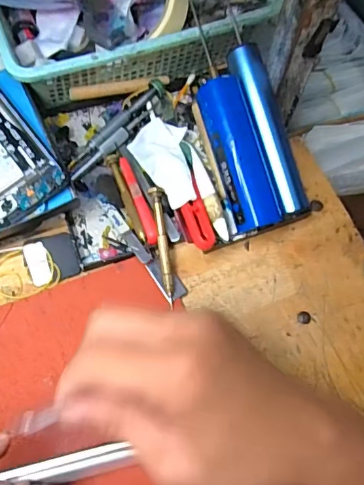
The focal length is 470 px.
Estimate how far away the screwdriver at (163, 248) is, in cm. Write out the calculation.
Opposite edges: (154, 187), (173, 307)
Actual size across the view ~ 10.2 cm
Apparent size = sqrt((173 - 154)**2 + (307 - 187)**2) = 121 px
Depth = focal length * actual size / apparent size = 470 * 10.2 / 121 = 39.6 cm
